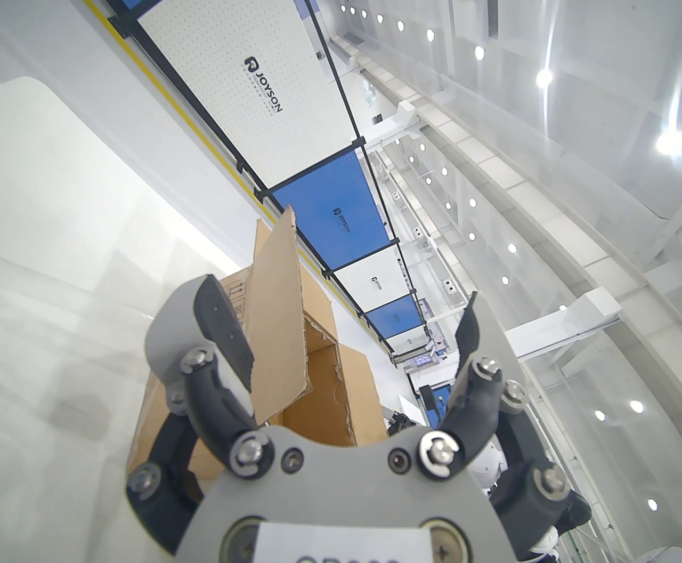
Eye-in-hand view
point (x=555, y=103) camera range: 6.06 meters
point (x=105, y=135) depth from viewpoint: 1.08 meters
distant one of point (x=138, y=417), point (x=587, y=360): point (x=587, y=360)
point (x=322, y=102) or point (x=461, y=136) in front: point (x=322, y=102)
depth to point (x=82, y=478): 0.22 meters
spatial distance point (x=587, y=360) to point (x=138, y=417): 9.93 meters
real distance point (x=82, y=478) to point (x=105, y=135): 1.50 meters
